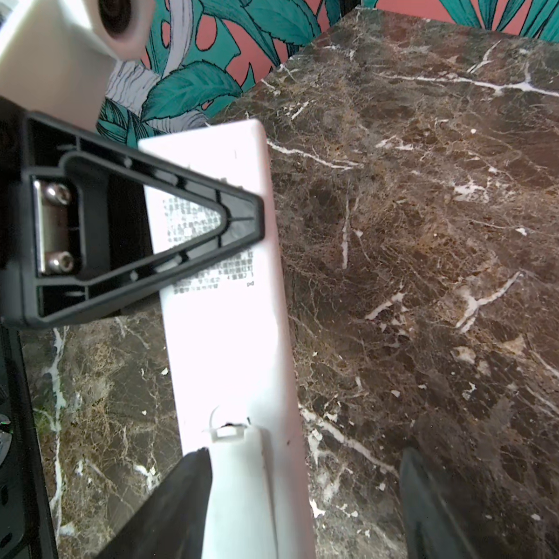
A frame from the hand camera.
Prompt: The printed label near [192, 218] is the goal: which vertical direction on screen gets the remote control near [227, 339] there?
Response: Up.

Prompt: Would the fingertips go beyond being level with the remote control near [227, 339] if the gripper moved 5 centimetres the way it points? True or false?
Response: True.

Prompt: Can you say whether the printed label near [192, 218] must move left to come in line with the gripper, which is not moving? True or false?
Response: False.

Prompt: Holding the remote control near [227, 339] in place, would the gripper need a rightward shift to come in line with it? True or false?
Response: False.

Prompt: fingertips past the printed label near [192, 218] after moving the gripper 8.8 centimetres forward? True or false?
Response: True.

